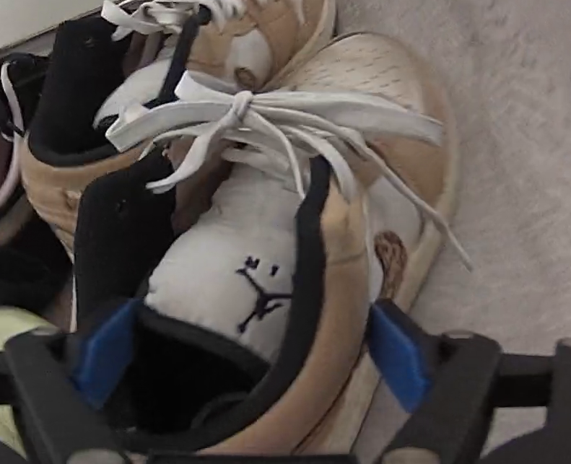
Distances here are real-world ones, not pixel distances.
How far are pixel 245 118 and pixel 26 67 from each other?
6.05 inches

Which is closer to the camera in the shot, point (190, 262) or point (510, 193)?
point (190, 262)

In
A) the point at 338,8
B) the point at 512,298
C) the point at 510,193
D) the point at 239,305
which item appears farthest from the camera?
the point at 338,8

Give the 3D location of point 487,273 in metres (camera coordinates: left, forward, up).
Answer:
(-0.085, 0.214, -0.019)

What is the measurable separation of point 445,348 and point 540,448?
4.1 centimetres

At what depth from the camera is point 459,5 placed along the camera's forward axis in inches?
12.73

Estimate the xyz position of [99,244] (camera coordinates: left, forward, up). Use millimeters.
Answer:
(52, 146, -4)

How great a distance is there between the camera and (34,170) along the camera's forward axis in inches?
7.85

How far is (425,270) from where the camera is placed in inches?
8.49

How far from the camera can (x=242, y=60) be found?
0.780ft

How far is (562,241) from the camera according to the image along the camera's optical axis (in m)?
0.212

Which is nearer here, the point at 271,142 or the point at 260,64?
the point at 271,142

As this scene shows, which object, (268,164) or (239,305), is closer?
(239,305)

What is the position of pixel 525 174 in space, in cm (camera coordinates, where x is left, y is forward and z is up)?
(-11.4, 23.7, 2.5)

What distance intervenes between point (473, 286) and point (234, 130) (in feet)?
0.400

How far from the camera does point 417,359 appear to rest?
10.3 cm

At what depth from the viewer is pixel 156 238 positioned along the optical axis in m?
0.152

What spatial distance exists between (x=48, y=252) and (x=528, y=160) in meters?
0.239

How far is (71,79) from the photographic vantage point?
224 mm

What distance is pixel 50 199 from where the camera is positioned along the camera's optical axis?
7.81 inches

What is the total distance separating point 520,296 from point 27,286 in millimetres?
223

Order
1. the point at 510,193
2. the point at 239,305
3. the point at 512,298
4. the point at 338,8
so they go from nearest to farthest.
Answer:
1. the point at 239,305
2. the point at 512,298
3. the point at 510,193
4. the point at 338,8

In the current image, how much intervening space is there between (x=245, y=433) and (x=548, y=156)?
20.1 centimetres
